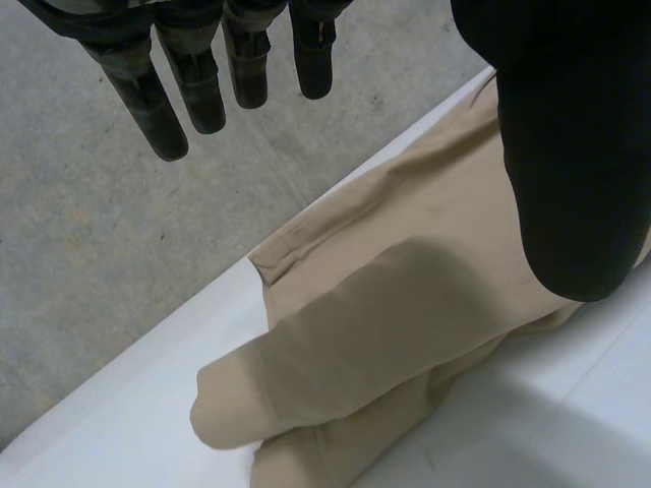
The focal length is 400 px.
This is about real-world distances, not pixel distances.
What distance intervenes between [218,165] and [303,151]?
0.140 meters

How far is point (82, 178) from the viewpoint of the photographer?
0.549m

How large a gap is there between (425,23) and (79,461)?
0.800m

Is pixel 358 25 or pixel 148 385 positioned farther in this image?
pixel 358 25

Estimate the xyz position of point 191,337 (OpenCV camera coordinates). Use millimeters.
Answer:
(-156, 104, 461)

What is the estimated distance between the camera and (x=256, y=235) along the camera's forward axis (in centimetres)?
64.6

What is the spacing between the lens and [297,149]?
65.5cm

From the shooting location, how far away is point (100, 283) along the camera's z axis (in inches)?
22.57

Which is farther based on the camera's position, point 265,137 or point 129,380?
point 265,137

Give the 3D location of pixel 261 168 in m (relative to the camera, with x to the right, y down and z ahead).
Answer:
(-0.103, -0.126, 0.637)

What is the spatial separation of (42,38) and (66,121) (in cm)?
10.5

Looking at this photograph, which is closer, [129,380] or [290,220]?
[129,380]

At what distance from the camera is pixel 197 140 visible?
0.596 m

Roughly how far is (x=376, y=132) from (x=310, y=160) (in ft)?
0.438

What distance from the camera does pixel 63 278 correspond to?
0.556 m

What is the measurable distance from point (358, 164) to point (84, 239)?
1.445 feet

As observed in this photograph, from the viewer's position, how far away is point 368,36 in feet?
2.212

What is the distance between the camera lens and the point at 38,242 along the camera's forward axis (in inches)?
21.24

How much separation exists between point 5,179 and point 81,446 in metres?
0.362

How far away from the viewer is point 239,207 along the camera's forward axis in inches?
24.89

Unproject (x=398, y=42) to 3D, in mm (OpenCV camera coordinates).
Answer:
(126, -360, 696)
